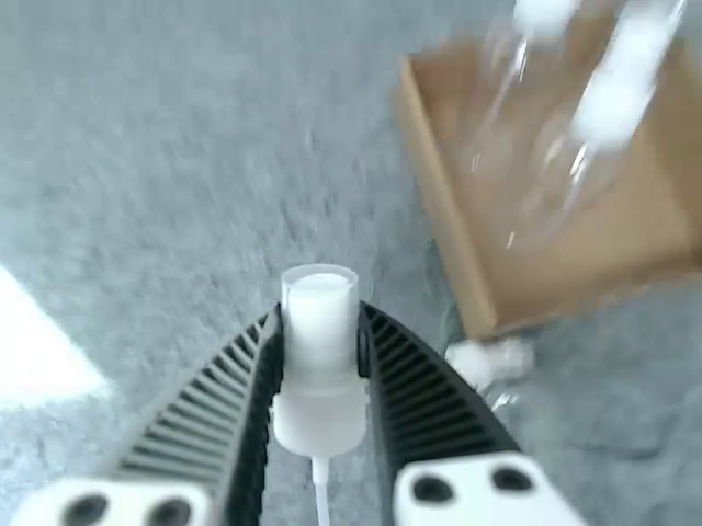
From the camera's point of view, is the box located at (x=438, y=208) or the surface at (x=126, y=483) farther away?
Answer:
The farther one is the box located at (x=438, y=208).
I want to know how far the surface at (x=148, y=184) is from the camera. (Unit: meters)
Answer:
I'd estimate 0.301 meters.
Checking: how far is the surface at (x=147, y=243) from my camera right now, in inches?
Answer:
It's 11.4 inches away.
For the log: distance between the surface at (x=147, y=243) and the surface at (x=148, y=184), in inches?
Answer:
Looks like 1.5 inches.
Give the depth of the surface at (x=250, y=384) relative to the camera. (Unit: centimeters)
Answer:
About 9.9 centimeters.
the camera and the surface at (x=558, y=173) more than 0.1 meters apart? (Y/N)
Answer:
Y
